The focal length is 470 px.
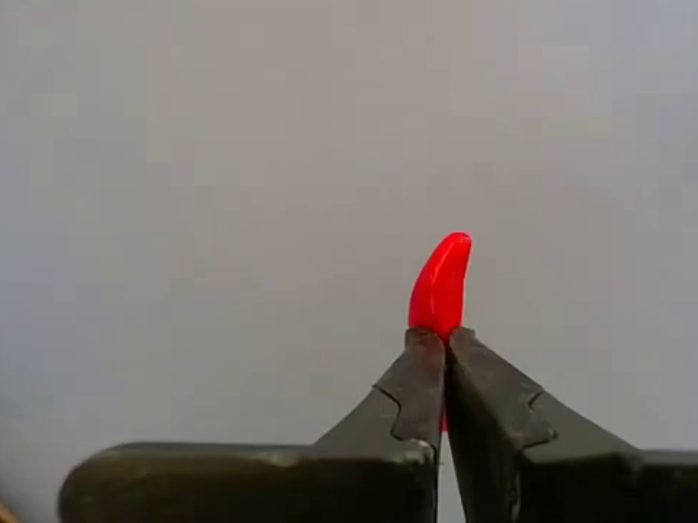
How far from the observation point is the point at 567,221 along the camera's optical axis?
216 mm

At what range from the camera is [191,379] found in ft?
0.693

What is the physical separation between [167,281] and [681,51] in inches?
10.14

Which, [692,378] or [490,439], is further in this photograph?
[692,378]

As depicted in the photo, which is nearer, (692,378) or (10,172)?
(10,172)

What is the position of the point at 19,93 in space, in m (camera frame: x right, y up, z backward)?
(-0.129, 0.066, -0.195)

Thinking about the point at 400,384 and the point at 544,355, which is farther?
the point at 544,355

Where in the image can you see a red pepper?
[441, 284]

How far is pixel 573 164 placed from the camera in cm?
21.3

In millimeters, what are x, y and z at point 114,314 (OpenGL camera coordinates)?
(-99, -23, -206)

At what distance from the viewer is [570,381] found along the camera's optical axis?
0.225 metres

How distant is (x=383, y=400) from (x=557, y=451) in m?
0.025

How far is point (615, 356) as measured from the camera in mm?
225

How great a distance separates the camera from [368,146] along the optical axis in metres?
0.206

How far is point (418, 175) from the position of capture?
209 millimetres

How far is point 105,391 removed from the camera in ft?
0.686

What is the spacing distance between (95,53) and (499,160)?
0.174 metres

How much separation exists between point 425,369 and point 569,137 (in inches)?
6.96
